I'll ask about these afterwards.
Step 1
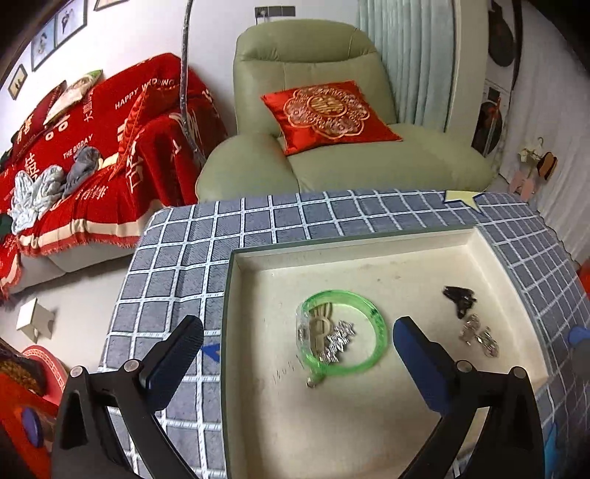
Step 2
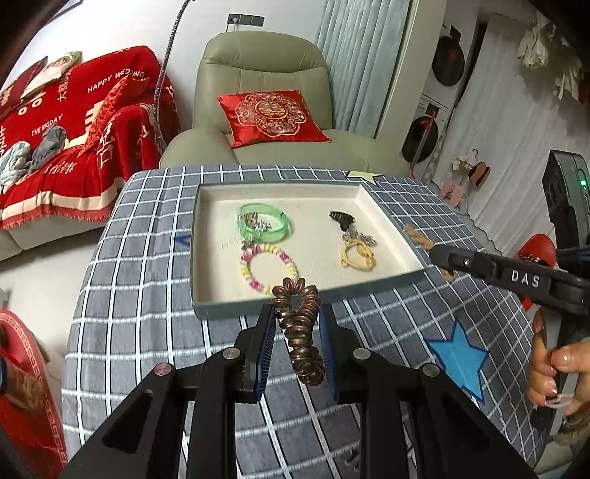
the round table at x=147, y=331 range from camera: 7.3 in
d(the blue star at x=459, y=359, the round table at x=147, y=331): 14.7 in
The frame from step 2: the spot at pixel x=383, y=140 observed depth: 47.6 in
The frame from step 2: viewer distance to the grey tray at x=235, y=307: 8.1 in
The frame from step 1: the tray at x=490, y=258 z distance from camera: 7.8 in
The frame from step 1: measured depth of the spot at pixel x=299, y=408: 5.6 in
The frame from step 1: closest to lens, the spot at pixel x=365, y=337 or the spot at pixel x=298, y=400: the spot at pixel x=298, y=400
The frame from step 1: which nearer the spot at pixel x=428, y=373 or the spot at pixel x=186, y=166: the spot at pixel x=428, y=373
